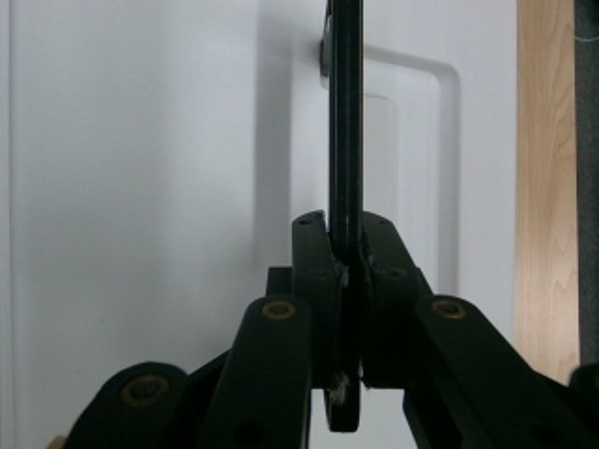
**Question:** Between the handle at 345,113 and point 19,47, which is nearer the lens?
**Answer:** The handle at 345,113, by the look of it.

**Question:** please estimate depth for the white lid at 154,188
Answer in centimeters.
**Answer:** Somewhere near 16.0 centimeters.

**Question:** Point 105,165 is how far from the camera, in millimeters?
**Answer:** Approximately 152 millimeters.

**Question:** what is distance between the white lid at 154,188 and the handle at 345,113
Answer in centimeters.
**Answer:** 9.6 centimeters or so.

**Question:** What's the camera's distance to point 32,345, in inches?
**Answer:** It's roughly 5.3 inches from the lens.

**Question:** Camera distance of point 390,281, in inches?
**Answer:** 3.1 inches, roughly.

